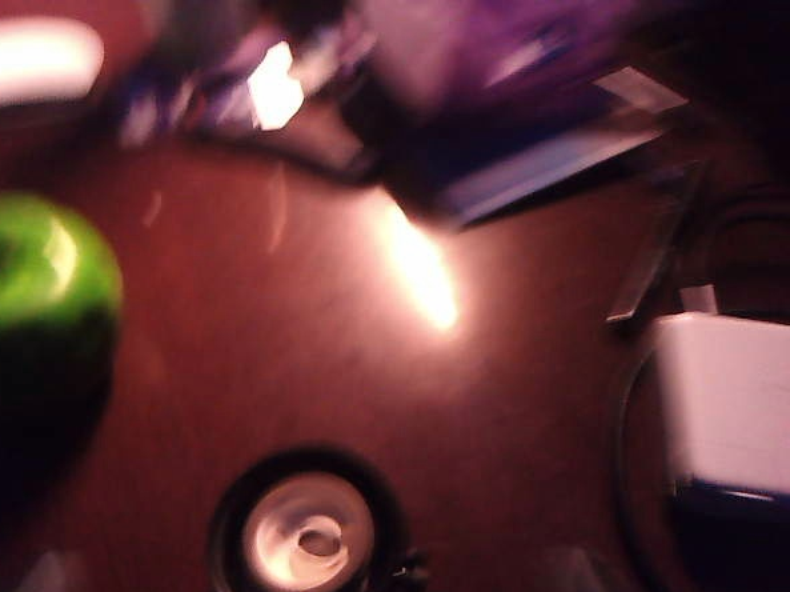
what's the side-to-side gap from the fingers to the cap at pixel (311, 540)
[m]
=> It comes to 0.011 metres left.
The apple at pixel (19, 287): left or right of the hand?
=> For the apple at pixel (19, 287), it's left.
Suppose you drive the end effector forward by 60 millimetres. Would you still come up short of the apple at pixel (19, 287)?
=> yep
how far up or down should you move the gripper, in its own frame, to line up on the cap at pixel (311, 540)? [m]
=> Move 0.076 metres down.
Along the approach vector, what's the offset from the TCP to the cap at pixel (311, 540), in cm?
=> Estimated 6.3 centimetres.
